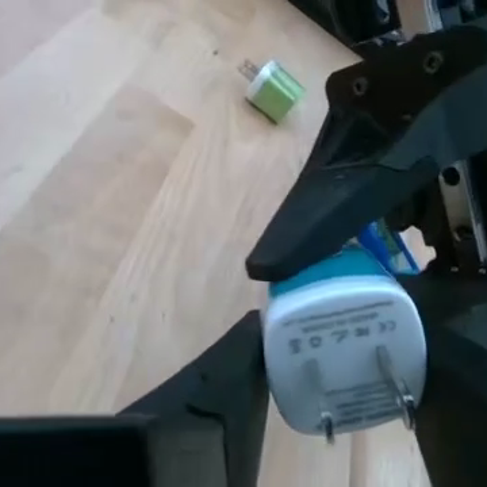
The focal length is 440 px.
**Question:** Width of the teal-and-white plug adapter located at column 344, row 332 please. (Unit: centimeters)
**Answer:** 2.9 centimeters.

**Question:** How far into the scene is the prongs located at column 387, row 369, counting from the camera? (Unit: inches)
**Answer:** 3.2 inches.

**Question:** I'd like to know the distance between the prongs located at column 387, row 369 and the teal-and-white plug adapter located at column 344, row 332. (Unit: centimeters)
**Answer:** 1.1 centimeters.

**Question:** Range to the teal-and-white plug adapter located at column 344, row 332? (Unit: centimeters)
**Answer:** 8.1 centimeters.

